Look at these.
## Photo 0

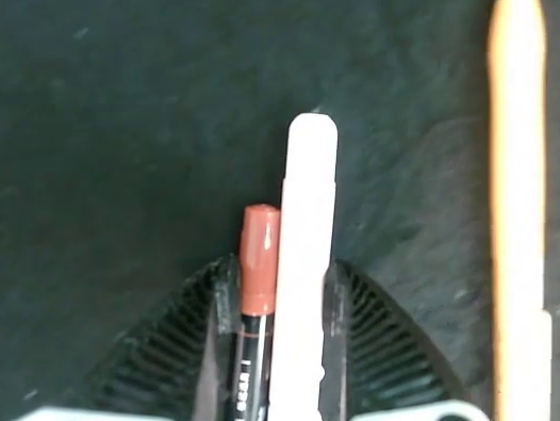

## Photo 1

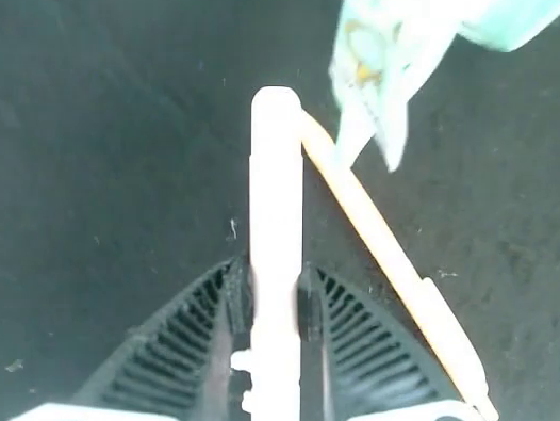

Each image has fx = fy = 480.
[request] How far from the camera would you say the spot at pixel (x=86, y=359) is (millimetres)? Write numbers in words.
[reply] Two hundred millimetres.
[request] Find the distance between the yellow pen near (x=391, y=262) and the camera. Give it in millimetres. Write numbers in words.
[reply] Two hundred five millimetres.
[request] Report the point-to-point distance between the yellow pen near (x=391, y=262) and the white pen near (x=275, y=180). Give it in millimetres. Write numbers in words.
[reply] Ninety-one millimetres.
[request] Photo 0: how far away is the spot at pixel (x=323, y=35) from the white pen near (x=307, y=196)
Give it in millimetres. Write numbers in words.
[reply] Forty-one millimetres.
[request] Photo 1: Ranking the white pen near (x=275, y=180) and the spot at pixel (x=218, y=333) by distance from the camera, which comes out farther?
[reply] The white pen near (x=275, y=180).
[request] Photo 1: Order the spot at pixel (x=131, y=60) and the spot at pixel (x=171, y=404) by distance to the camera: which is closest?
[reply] The spot at pixel (x=171, y=404).
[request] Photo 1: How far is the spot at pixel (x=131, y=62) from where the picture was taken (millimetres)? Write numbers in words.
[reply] Two hundred seventeen millimetres.
